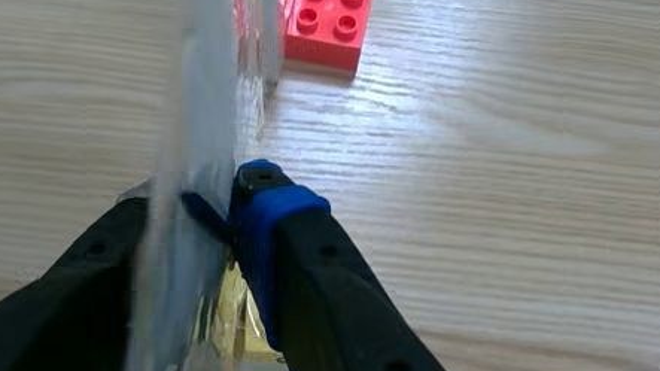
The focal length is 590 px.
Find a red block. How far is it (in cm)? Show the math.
Position in the image: (328, 18)
Edge pixels: (291, 13), (365, 29)
Apparent span = sqrt((365 - 291)^2 + (29 - 13)^2) = 76 px
Real span: about 3.2 cm
Depth = focal length * real span / apparent span = 590 * 3.2 / 76 = 24.8 cm
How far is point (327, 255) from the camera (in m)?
0.093
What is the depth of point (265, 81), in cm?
25.6
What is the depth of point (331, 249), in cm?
9.4
